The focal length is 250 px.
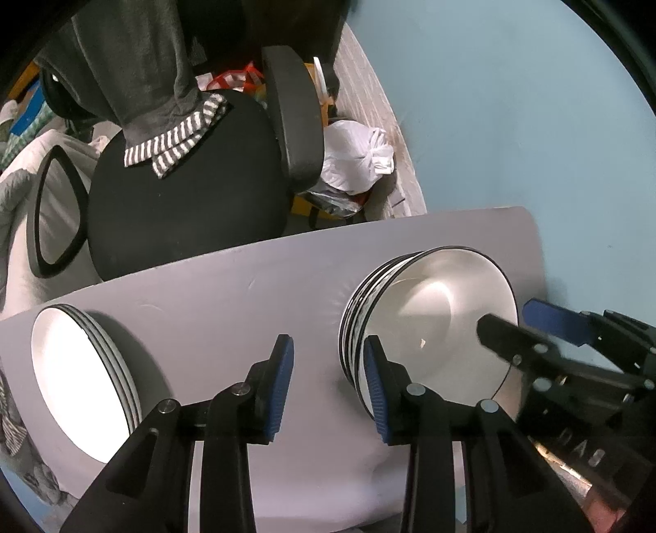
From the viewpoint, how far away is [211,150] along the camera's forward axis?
1.321ft

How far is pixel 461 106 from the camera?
302 millimetres

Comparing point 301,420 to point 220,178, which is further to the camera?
point 220,178

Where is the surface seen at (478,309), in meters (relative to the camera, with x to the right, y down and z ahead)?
(0.106, 0.022, 0.151)

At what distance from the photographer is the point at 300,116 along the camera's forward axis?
0.26 m

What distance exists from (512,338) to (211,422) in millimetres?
130

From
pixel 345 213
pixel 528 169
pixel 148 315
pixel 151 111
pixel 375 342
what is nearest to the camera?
pixel 375 342

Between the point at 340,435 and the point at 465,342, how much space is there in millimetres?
147

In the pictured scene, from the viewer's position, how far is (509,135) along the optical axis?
238 mm

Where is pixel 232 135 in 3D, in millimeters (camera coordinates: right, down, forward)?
(-180, -271, 405)

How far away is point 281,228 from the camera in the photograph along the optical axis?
0.44 metres

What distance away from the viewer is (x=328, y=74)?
2.373 feet

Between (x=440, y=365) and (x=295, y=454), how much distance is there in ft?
0.54

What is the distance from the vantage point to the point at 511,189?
27.5 cm

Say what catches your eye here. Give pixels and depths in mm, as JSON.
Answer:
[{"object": "table", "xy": [246, 287], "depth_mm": 202}]

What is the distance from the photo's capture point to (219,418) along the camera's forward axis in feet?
0.21

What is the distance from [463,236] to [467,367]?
13.7 centimetres

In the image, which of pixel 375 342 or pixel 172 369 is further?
pixel 172 369
